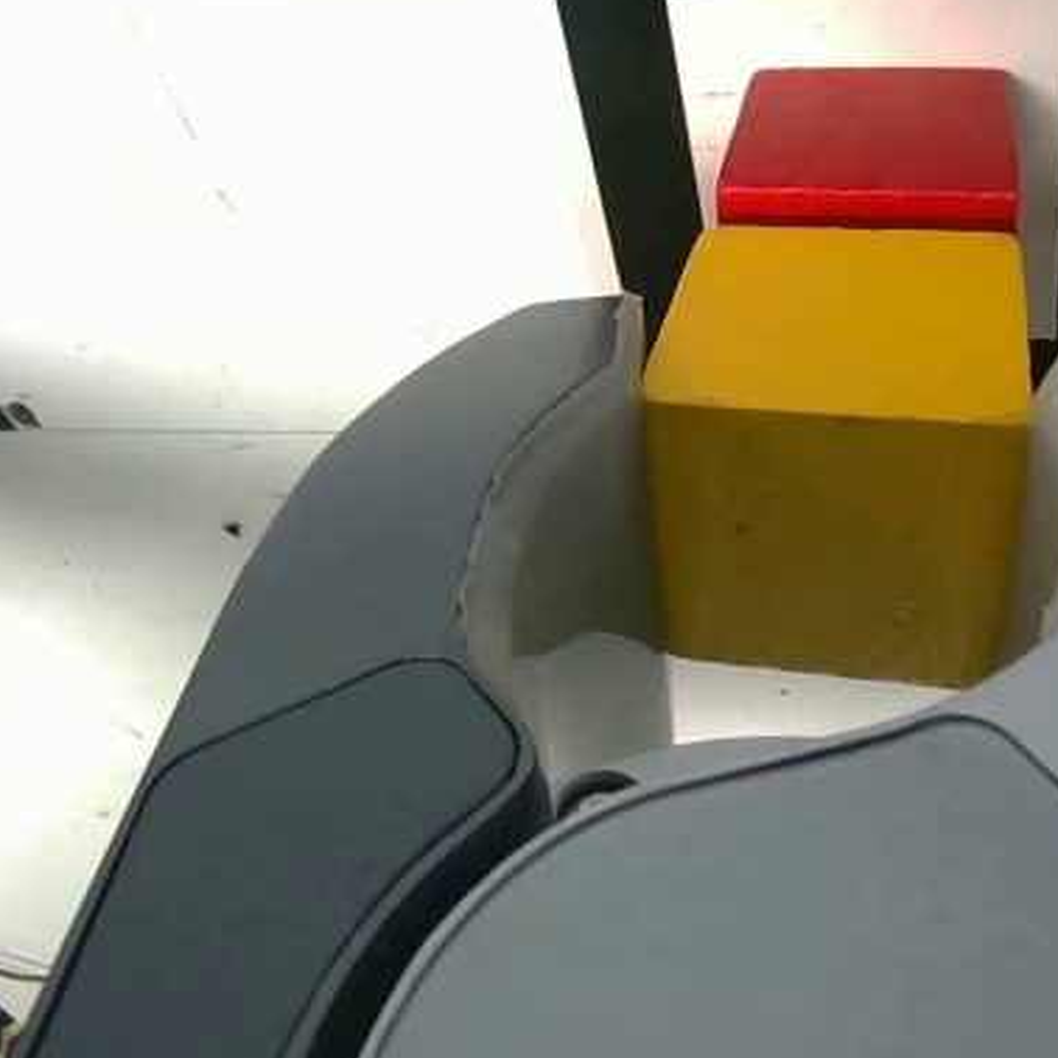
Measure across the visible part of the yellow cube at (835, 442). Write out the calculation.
Actual size ≈ 5.3 cm
Opposite edges: (828, 672), (842, 230)
Size in pixels = √((842 − 828)² + (672 − 230)²) = 442 px
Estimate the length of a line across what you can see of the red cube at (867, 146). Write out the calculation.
Actual size ≈ 3.9 cm
Opposite edges: (730, 144), (1015, 150)
Size in pixels = √((1015 − 730)² + (150 − 144)²) = 285 px
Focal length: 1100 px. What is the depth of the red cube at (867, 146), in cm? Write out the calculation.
Distance from the camera = focal length × actual size / size in pixels = 1100 × 3.9 / 285 = 15.1 cm
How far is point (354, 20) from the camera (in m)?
0.186
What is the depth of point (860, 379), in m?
0.111
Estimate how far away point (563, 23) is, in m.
0.179
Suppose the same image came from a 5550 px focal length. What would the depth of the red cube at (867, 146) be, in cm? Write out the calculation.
Distance from the camera = focal length × actual size / size in pixels = 5550 × 3.9 / 285 = 75.9 cm
